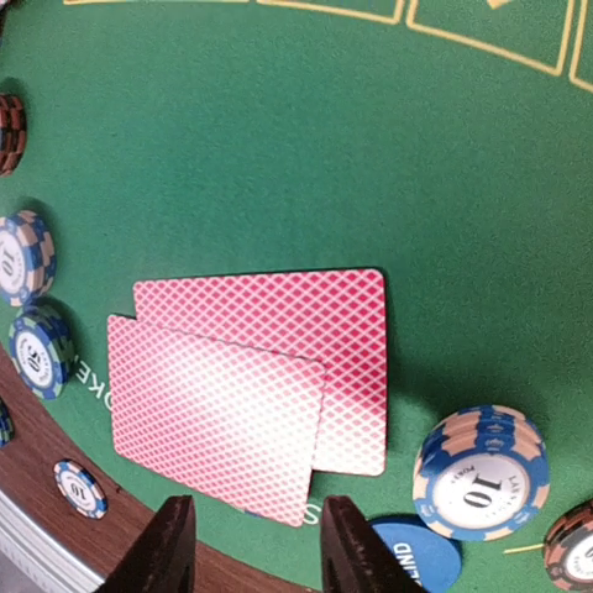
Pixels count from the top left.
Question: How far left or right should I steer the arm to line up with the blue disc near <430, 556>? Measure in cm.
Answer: right by 6.3 cm

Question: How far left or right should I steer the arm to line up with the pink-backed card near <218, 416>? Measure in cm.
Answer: left by 1.3 cm

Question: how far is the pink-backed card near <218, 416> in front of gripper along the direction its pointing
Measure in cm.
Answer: 4.8 cm

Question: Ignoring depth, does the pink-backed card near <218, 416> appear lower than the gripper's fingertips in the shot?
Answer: no

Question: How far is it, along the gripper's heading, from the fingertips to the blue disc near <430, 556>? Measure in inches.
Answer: 0.4 in

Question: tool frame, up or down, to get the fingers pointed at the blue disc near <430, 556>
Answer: down

